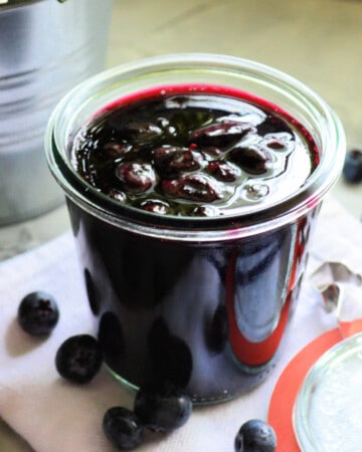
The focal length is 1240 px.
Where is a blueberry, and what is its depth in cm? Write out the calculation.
Position in the image: (192, 188)
Edge pixels: (162, 185), (219, 191)
Size in the image = √((219 − 162)² + (191 − 185)²) = 57 px
Physical size ≈ 1.7 cm
Distance = focal length × physical size ÷ size in the image = 1240 × 1.7 ÷ 57 = 37.0 cm
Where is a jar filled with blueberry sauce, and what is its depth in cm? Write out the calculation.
Position in the image: (194, 214)
Edge pixels: (194, 54), (194, 401)
Size in the image = 401 − 54 = 347 px
Physical size ≈ 10.6 cm
Distance = focal length × physical size ÷ size in the image = 1240 × 10.6 ÷ 347 = 37.9 cm
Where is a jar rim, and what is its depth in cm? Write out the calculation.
Position in the image: (196, 224)
Edge pixels: (45, 144), (343, 154)
Size in the image = √((343 − 45)² + (154 − 144)²) = 298 px
Physical size ≈ 8.8 cm
Distance = focal length × physical size ÷ size in the image = 1240 × 8.8 ÷ 298 = 36.6 cm
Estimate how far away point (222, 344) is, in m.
0.390
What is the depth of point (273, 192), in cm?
36.6
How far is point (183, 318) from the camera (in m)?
0.379
